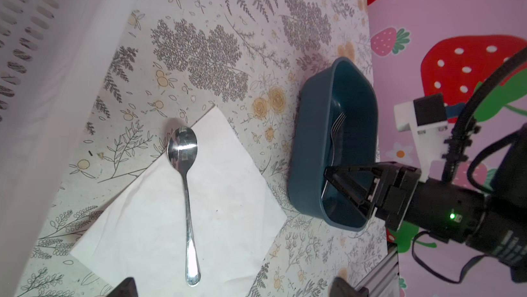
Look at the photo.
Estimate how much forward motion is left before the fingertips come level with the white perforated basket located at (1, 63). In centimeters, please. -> About 11.5 centimeters.
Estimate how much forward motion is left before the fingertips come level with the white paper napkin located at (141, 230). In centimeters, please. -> About 10.4 centimeters.
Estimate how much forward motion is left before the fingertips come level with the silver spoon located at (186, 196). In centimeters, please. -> About 14.1 centimeters.
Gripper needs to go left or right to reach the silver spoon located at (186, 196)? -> left
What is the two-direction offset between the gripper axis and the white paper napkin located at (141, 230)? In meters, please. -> Shift 0.090 meters left and 0.062 meters down.
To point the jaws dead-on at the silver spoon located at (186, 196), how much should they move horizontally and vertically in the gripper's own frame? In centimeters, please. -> You'd move 5.1 centimeters left and 5.0 centimeters down.
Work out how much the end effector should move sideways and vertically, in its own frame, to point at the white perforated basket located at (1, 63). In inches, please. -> Move 6.7 inches left and 3.1 inches up.
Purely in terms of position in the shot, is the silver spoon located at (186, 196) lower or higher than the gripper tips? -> In the shot, the silver spoon located at (186, 196) appears higher than the gripper tips.
